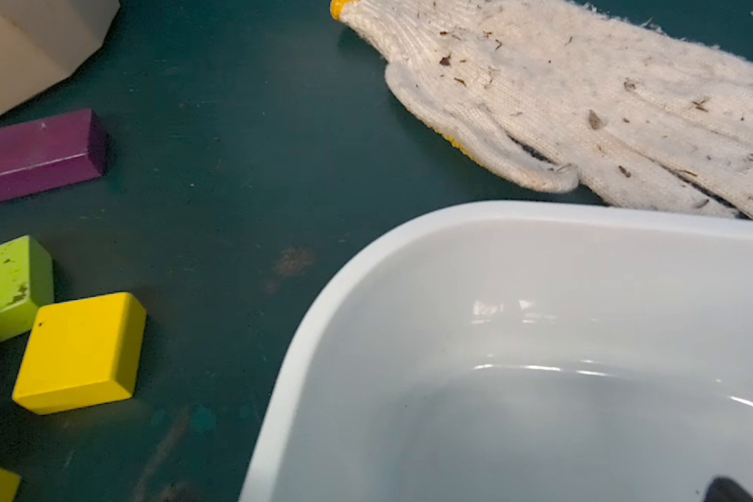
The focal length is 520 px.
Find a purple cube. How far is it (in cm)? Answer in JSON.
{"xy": [3, 164], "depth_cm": 21.5}
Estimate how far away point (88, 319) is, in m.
0.171
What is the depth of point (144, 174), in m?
0.230
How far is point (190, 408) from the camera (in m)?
0.169
